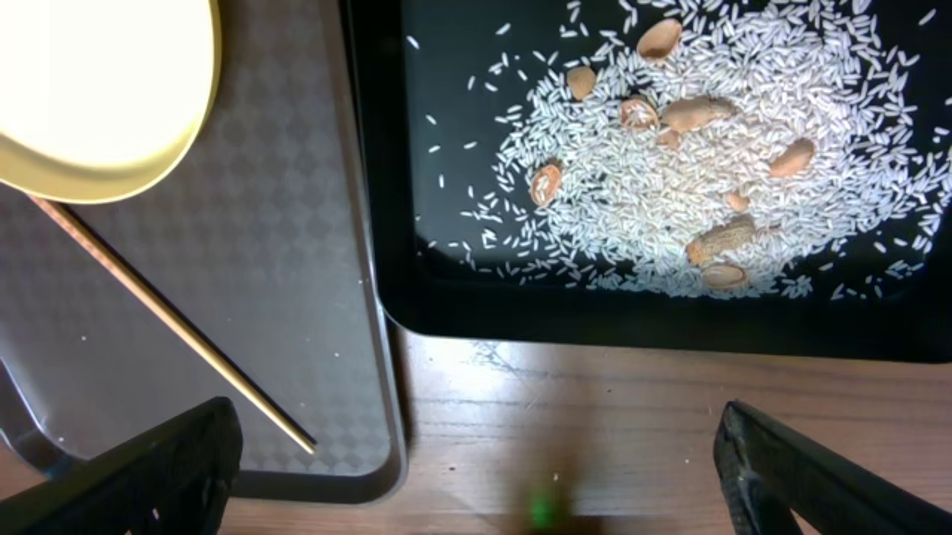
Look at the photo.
(1) does the black tray located at <448, 302> fall within 8 cm of gripper tips
Answer in JSON.
Solution: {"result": false}
